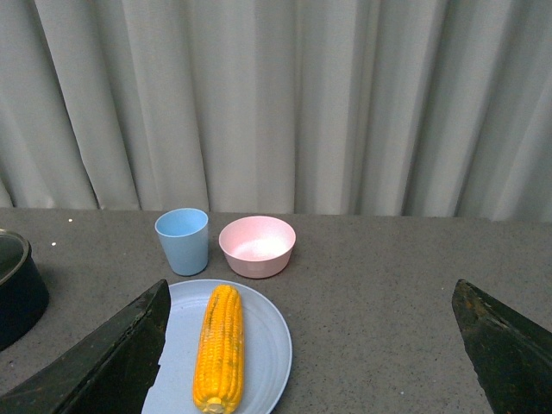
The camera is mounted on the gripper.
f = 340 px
How far does the TCP still need to travel forward to reach the level of the corn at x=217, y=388?
(A) 8.1 cm
(B) 11.9 cm
(B)
How far must I translate sideways so my jaws align with the corn?
(A) 6.4 cm right
(B) 6.4 cm left
(B)
need the TCP aimed at the corn, camera frame up or down?
(A) down
(B) up
(A)
